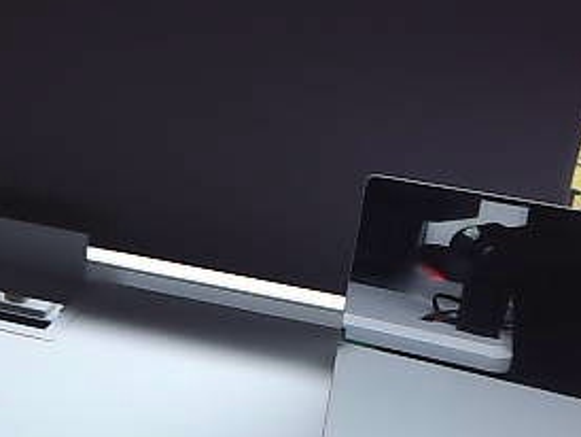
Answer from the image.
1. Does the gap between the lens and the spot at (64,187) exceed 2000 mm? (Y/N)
N.
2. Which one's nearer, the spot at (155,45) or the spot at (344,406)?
spot at (344,406)
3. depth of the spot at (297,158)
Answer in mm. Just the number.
880
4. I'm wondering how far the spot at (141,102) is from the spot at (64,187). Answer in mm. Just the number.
127
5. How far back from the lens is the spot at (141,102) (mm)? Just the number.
889
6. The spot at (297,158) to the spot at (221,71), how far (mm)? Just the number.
102
